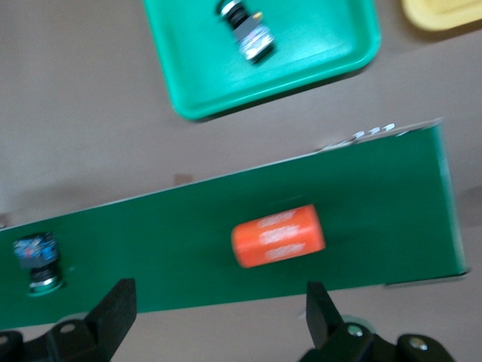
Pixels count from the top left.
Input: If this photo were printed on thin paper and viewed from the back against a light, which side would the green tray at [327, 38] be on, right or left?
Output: left
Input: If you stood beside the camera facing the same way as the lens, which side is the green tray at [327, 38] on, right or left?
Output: right
